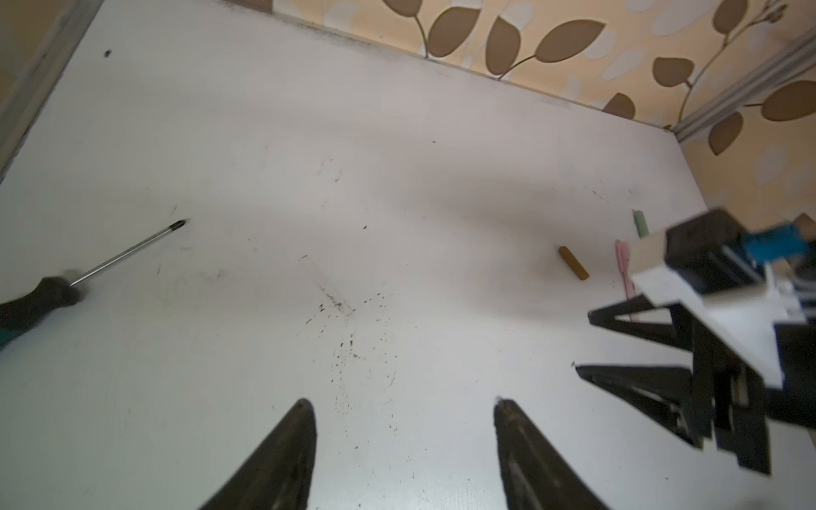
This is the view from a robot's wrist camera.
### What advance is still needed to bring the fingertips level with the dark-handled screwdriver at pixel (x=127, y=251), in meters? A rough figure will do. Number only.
0.20

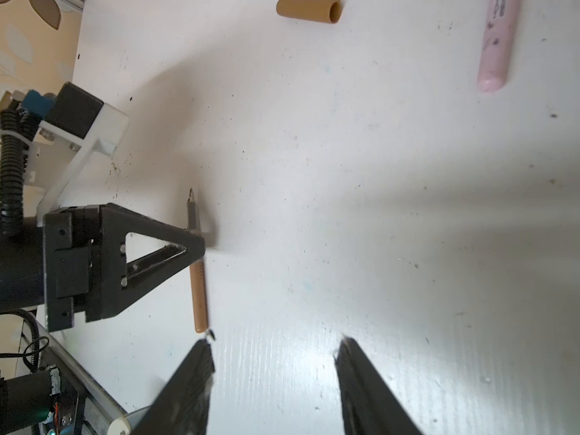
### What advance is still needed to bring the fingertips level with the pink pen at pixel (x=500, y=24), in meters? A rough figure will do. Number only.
0.08

